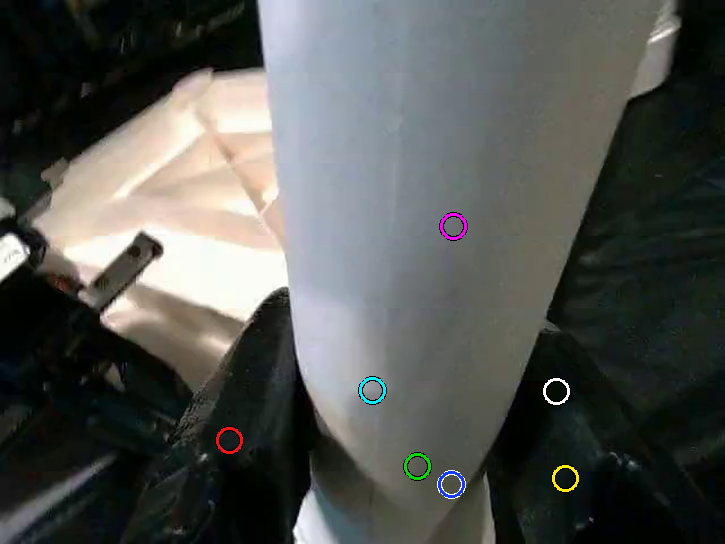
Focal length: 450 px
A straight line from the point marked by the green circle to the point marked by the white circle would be 0.025 meters long.
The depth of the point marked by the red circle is 0.059 meters.
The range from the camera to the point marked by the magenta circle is 0.047 meters.
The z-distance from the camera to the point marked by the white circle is 0.069 meters.
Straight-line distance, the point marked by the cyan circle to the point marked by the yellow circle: 0.033 meters.
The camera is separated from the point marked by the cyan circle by 0.063 meters.
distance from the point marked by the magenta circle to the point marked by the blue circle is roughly 0.052 meters
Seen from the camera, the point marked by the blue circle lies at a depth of 0.077 meters.
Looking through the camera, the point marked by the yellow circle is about 0.065 meters away.
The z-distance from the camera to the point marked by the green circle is 0.071 meters.
